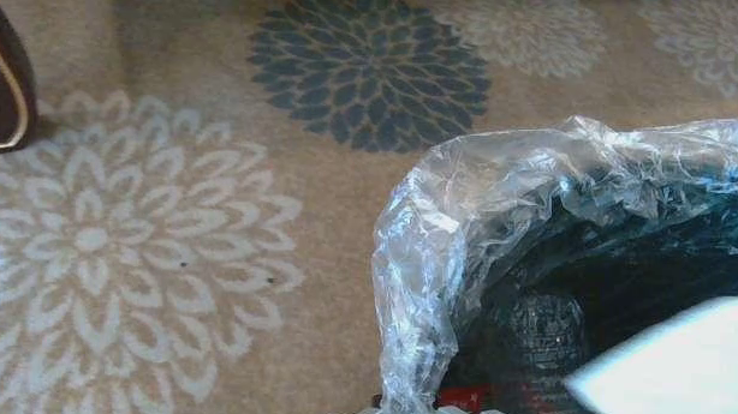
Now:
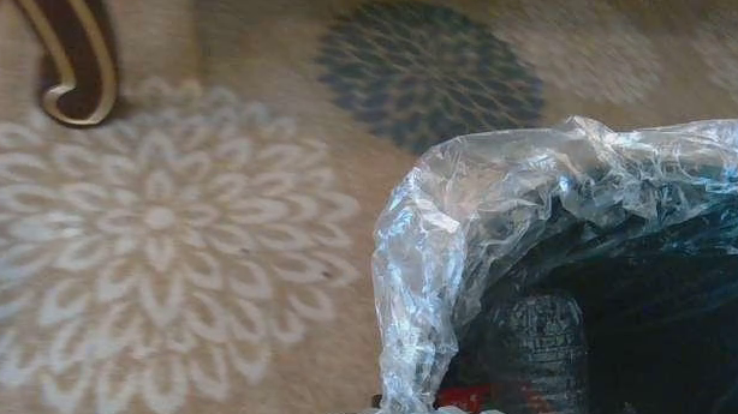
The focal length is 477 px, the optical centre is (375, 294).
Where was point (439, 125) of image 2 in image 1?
[382, 116]
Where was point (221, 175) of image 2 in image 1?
[155, 189]
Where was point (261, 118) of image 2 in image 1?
[194, 125]
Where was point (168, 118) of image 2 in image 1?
[95, 133]
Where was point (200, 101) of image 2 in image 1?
[127, 113]
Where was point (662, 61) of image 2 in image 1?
[607, 31]
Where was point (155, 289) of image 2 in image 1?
[90, 314]
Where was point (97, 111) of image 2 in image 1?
[18, 132]
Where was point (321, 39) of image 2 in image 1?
[253, 37]
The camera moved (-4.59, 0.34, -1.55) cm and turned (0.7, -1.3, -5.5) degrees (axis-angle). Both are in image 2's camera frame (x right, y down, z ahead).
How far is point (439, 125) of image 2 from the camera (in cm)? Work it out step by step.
In image 1: (382, 116)
Lens distortion: small
Without the rotation = (382, 116) rotated by (-0.7, 1.3, 5.5) degrees = (409, 124)
Parallax in x = 409 - 439 = -30 px
Pixels from centre = 409 - 375 = 34 px
Depth = (focal length * move right - pixels from centre * move ahead) / parallax = (477 * (-4.59) - 34 * (-1.55)) / (-30) = (-2189.43 - (-52.7)) / (-30) = -2136.73 / (-30) = 71.2 cm
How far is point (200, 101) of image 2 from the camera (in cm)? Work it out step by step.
In image 1: (127, 113)
Lens distortion: small
Without the rotation = (127, 113) rotated by (-0.7, 1.3, 5.5) degrees = (160, 100)
Parallax in x = 160 - 200 = -40 px
Pixels from centre = 160 - 375 = -215 px
Depth = (focal length * move right - pixels from centre * move ahead) / parallax = (477 * (-4.59) - (-215) * (-1.55)) / (-40) = (-2189.43 - 333.25) / (-40) = -2522.68 / (-40) = 63.1 cm
